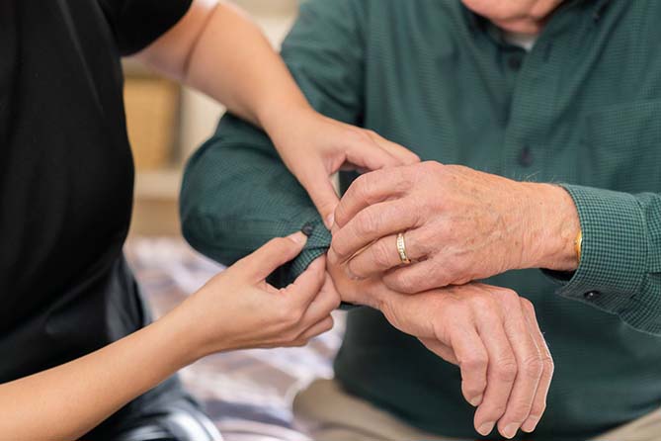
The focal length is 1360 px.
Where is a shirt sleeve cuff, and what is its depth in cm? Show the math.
Pixel: (610, 255)
Opposite edges: (601, 189), (624, 320)
Apparent size = √((624 - 601)² + (320 - 189)²) = 133 px
True size ≈ 10.5 cm
Depth = focal length · true size / apparent size = 1360 · 10.5 / 133 = 107.4 cm
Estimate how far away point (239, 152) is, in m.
1.26
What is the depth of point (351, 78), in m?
1.31
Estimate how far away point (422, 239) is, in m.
1.02
